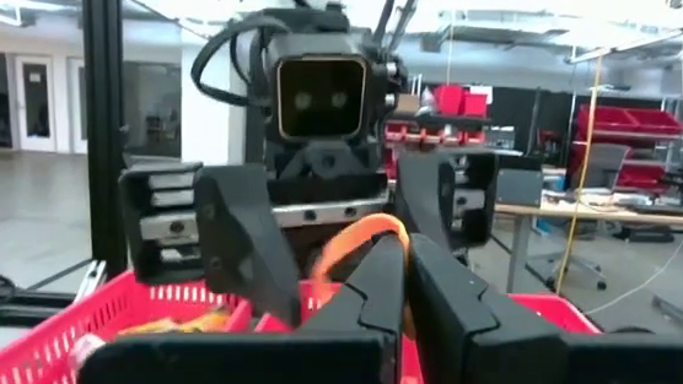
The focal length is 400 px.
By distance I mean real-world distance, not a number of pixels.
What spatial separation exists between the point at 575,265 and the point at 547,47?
273.4 centimetres

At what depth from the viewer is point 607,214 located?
209.9 centimetres

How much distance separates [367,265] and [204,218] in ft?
0.352

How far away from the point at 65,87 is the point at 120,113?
17.638 feet

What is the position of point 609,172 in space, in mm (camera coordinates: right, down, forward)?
(2124, -154, 2977)

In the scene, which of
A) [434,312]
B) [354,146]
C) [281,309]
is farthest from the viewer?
[354,146]

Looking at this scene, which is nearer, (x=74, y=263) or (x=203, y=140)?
(x=74, y=263)

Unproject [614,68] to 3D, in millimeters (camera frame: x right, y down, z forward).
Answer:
(3300, -1495, 4501)

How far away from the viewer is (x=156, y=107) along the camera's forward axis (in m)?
4.900

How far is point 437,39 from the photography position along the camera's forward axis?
459.5 cm

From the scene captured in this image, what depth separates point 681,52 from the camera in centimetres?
438.0

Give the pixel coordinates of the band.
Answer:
(351,244)

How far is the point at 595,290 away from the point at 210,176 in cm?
346.8

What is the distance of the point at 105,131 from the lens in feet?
1.761

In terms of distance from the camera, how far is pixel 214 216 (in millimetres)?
167

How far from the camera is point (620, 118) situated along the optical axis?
408.4cm

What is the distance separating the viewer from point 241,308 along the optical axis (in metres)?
0.288

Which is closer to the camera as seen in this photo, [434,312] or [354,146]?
[434,312]
